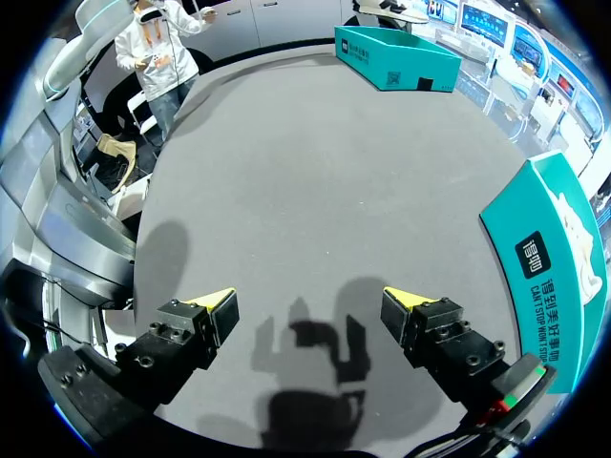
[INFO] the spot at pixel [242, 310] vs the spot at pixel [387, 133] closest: spot at pixel [242, 310]
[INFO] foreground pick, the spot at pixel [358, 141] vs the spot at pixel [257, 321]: spot at pixel [257, 321]
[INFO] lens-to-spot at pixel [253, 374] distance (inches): 7.3
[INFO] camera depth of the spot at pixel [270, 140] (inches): 14.5
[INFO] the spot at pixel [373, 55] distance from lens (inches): 15.1
